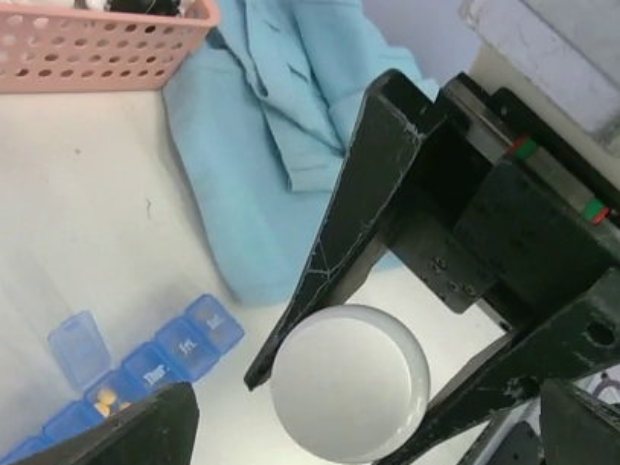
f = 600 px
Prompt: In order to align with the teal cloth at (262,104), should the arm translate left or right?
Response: Left

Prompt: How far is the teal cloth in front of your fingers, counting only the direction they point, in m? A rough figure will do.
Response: 0.38 m

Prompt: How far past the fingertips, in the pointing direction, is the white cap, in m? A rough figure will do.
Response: 0.01 m

